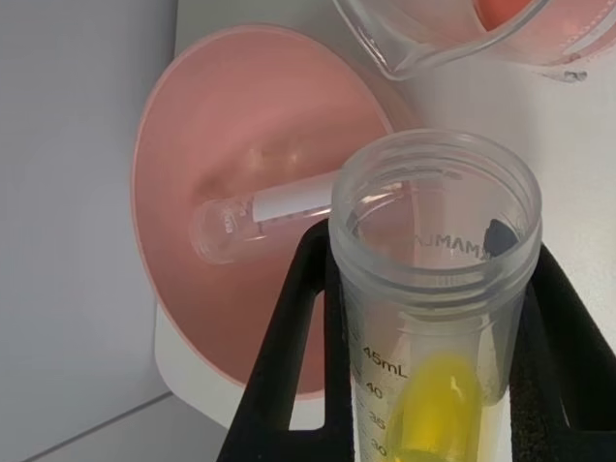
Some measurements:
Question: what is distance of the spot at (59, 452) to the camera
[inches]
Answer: 15.3

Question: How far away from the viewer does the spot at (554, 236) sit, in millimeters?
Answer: 258

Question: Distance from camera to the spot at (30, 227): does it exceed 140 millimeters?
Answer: yes

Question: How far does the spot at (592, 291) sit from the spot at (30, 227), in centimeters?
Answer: 27.4

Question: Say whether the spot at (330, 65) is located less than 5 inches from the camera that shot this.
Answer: no

